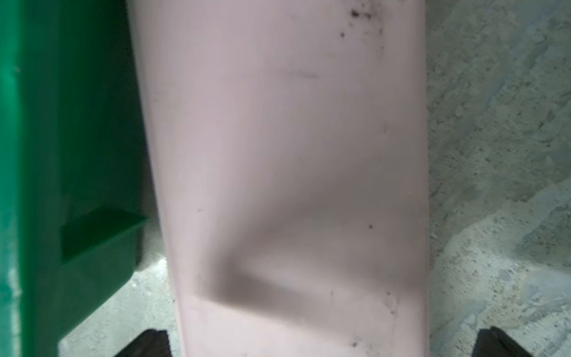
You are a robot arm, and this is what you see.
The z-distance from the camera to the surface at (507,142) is 10.5 centimeters.
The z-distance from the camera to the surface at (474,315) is 12.2 centimeters.
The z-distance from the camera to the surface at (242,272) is 9.8 centimeters.
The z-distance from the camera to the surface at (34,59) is 7.8 centimeters.
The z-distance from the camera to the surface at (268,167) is 8.8 centimeters.
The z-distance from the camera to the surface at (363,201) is 8.4 centimeters.
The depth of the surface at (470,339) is 12.5 centimeters.
